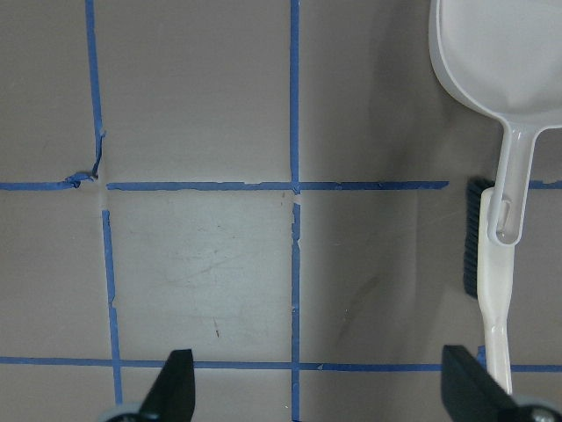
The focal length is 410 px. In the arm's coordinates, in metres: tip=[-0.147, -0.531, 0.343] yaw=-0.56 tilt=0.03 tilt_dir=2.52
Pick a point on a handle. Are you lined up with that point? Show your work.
Handle: pixel (520, 136)
Spot straight below the gripper: (305, 227)
Error right in the image ≈ 0.219 m
Error up in the image ≈ 0.101 m
Image right, in the arm's axes = (cos(yaw), sin(yaw)) = (cos(-0.56), sin(-0.56)) = (0.847, -0.531)
Image up, in the arm's axes = (-sin(yaw), cos(yaw)) = (0.531, 0.847)
Move = error right × image right + error up × image up = 0.219 × (0.847, -0.531) + 0.101 × (0.531, 0.847) = (0.239, -0.031) m
Target = tip + move = (-0.147, -0.531) + (0.239, -0.031) = (0.092, -0.562) m
Length of the move = √(0.239² + (-0.031)²) = 0.241 m
Lined up (within 0.02 m)? 0.241 ≥ 0.02, so no
